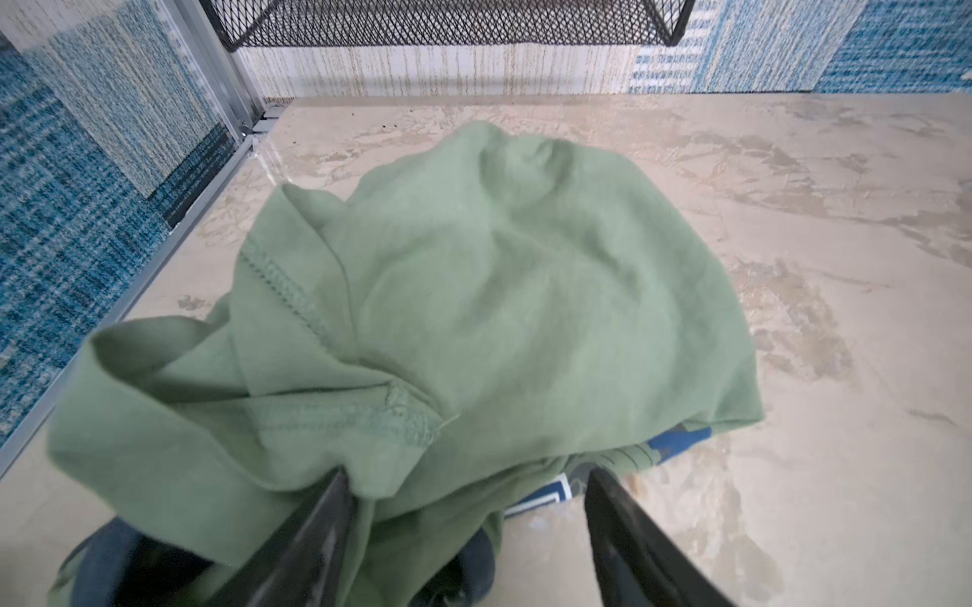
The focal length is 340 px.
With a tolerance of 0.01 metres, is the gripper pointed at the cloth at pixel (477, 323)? Nope.
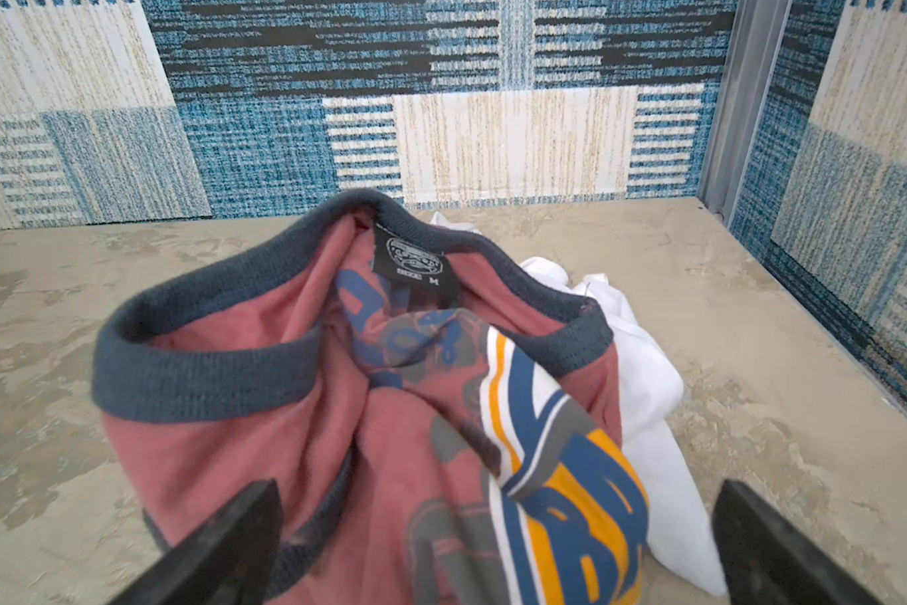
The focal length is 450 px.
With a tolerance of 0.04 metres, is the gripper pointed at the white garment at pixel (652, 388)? Nope.
